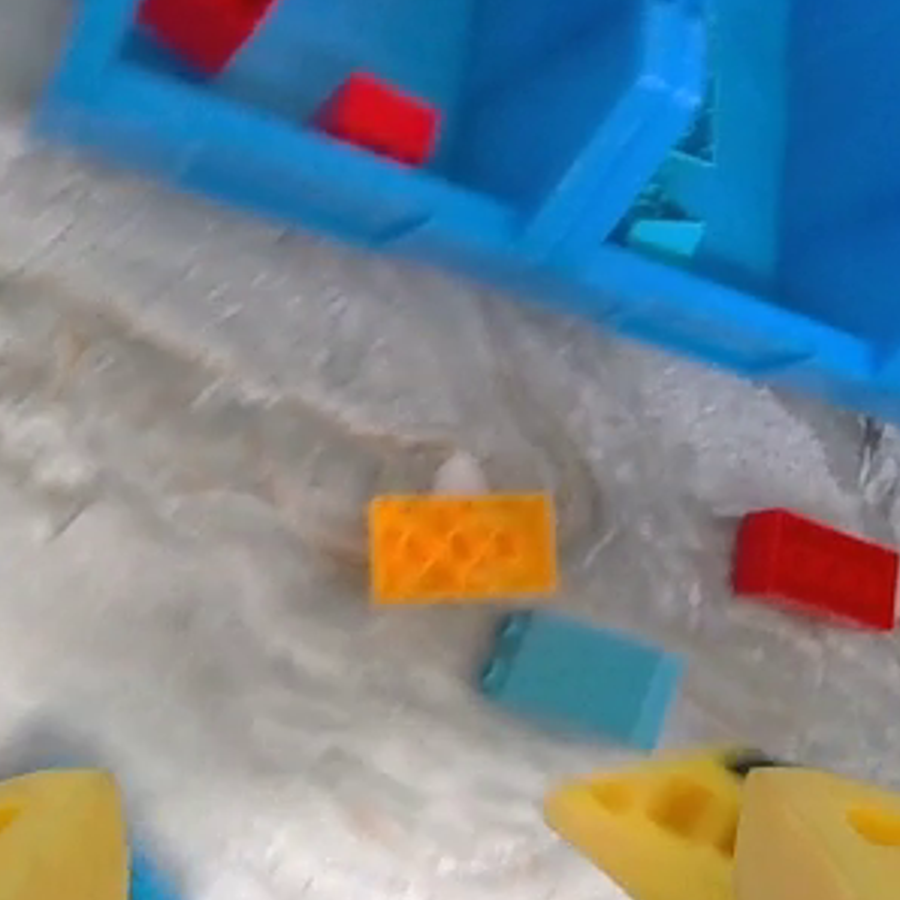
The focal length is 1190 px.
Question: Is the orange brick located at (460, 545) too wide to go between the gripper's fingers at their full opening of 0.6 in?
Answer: yes

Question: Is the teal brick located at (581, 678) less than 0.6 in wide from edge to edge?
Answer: no

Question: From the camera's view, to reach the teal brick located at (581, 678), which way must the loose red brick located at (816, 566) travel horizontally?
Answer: left

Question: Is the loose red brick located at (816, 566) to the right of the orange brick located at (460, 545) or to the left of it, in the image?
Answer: right

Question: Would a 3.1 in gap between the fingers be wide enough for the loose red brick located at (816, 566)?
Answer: yes

